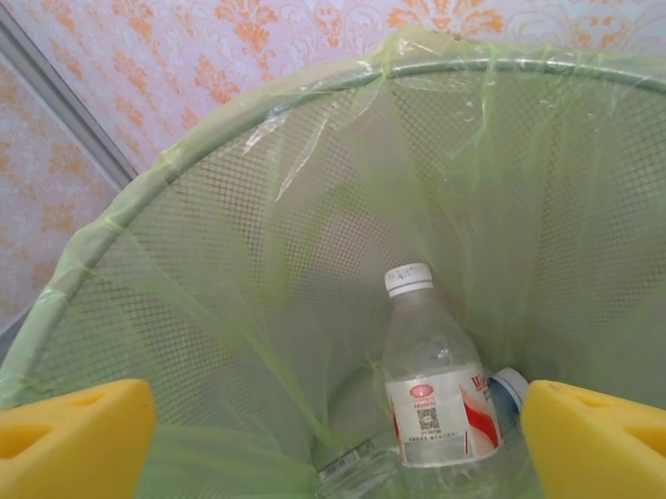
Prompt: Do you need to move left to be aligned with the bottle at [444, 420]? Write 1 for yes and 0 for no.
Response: 0

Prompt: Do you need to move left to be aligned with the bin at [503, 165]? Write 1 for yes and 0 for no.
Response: 0

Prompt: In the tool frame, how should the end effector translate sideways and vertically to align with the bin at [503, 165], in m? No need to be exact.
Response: Aligning the claw with the bin at [503, 165] in the end effector's frame takes 0.08 m right and 0.02 m up.

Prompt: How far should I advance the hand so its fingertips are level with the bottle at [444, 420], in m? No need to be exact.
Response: Looking down the gripper's axis, the fingertips are behind the bottle at [444, 420] by 0.10 m.

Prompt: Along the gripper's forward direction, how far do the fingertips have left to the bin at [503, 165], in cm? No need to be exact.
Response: In the gripper's forward direction, the gap from the tips to the bin at [503, 165] measures 13 cm.

